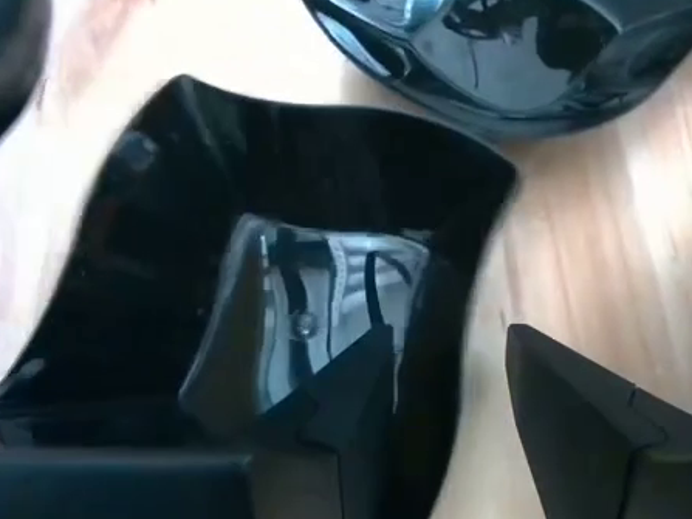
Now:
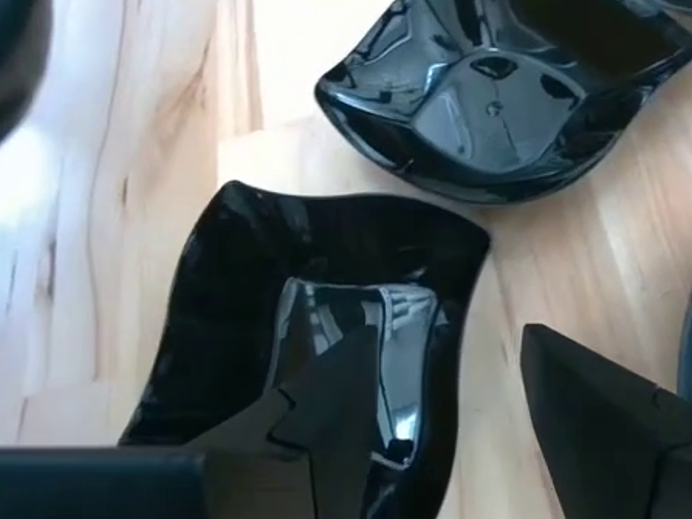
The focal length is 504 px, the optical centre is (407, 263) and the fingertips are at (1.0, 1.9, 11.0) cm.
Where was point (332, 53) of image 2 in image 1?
out of view
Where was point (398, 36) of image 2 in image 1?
out of view
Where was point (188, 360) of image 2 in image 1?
[95, 308]
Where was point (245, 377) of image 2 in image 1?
[173, 335]
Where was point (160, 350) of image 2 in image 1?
[58, 293]
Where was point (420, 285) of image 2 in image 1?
[411, 237]
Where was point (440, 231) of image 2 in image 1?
[448, 166]
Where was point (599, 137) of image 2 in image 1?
[638, 78]
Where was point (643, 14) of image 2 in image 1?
out of view
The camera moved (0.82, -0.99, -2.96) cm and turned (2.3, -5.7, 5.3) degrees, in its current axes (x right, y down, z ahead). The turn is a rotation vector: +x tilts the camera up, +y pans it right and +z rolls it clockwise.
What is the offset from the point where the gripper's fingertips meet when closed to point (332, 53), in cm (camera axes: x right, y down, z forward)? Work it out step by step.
Same point in image 1: out of view, so can't triangulate
Estimated depth ~ 20.3 cm
Right of the camera = (x - centre x) * depth / focal length = (332 - 407) * 20.3 / 504 = -3.0 cm
Down from the camera = (y - centre y) * depth / focal length = (53 - 263) * 20.3 / 504 = -8.5 cm
From the fingertips = (right, down, depth) - fingertips = (-3.0, -8.5, 20.3) - (1.0, 1.9, 11.0) = (-4.0, -10.4, 9.3) cm
Between the fingers? no
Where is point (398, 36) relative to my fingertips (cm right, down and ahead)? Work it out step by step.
Same point in image 1: out of view, so can't triangulate
Estimated depth ~ 16.1 cm
Right of the camera = (x - centre x) * depth / focal length = (398 - 407) * 16.1 / 504 = -0.3 cm
Down from the camera = (y - centre y) * depth / focal length = (36 - 263) * 16.1 / 504 = -7.3 cm
From the fingertips = (right, down, depth) - fingertips = (-0.3, -7.3, 16.1) - (1.0, 1.9, 11.0) = (-1.3, -9.2, 5.1) cm
Between the fingers? no
